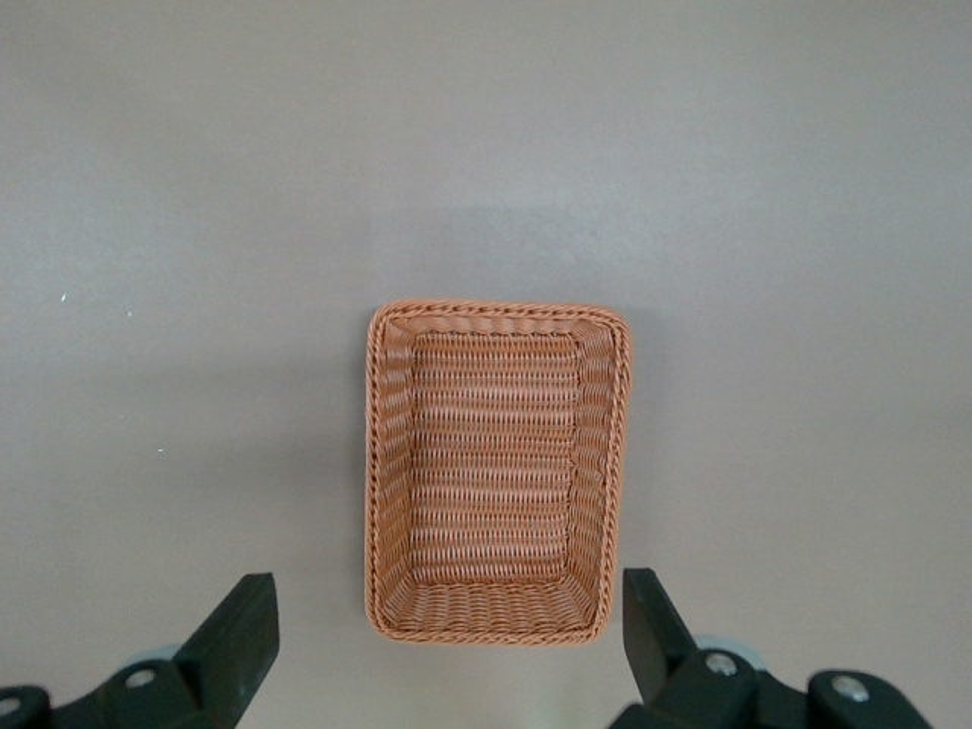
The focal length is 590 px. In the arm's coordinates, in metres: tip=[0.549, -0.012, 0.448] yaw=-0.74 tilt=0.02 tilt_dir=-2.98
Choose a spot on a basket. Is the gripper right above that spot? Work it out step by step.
Basket: at (497, 401)
Spot straight below the gripper: (479, 370)
Gap right in the picture ~ 0.018 m
Gap up in the picture ~ -0.033 m
Picture right, in the arm's axes = (cos(yaw), sin(yaw)) = (cos(-0.74), sin(-0.74)) = (0.738, -0.674)
Picture up, in the arm's axes = (-sin(yaw), cos(yaw)) = (0.674, 0.738)
Move = gap right * picture right + gap up * picture up = 0.018 * (0.738, -0.674) + (-0.033) * (0.674, 0.738) = (-0.009, -0.036) m
Target = tip + move = (0.549, -0.012) + (-0.009, -0.036) = (0.540, -0.048) m
Length of the move = sqrt((-0.009)**2 + (-0.036)**2) = 0.037 m
Lined up (within 0.02 m)? 0.037 >= 0.02, so no
